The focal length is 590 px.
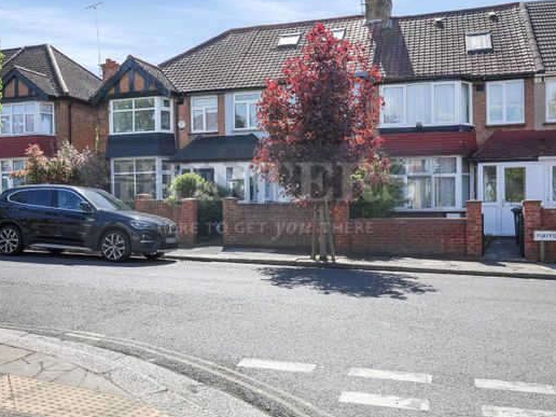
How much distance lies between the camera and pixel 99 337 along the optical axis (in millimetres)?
6729

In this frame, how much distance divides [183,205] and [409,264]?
719cm

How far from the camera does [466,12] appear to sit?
82.0 feet

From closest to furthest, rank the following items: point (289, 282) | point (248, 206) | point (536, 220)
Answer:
point (289, 282), point (536, 220), point (248, 206)

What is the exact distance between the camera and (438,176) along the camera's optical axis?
68.4 feet

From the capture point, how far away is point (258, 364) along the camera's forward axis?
5.81 m

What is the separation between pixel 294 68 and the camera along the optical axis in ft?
45.0

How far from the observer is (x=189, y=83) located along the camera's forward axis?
81.6 feet

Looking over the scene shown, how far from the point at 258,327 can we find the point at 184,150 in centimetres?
1715

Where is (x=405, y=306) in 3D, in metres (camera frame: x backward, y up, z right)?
(-8.65, -1.42, 1.85)

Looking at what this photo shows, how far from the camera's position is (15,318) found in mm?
7652

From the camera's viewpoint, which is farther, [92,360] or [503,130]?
[503,130]

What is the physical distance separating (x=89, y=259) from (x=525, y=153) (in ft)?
46.3

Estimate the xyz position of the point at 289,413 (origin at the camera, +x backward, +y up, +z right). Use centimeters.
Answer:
(-467, -161, 9)

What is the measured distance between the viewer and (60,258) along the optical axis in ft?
44.8

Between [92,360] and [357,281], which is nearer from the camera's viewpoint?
[92,360]

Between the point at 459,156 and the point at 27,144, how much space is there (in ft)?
61.1

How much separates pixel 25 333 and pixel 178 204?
1116 cm

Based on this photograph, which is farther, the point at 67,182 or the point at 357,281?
the point at 67,182

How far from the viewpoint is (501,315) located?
8101 millimetres

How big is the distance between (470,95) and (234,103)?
29.5 ft

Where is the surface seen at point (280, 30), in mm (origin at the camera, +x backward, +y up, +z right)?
(-27122, 8189, 122)

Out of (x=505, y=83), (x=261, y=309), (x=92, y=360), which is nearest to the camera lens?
(x=92, y=360)
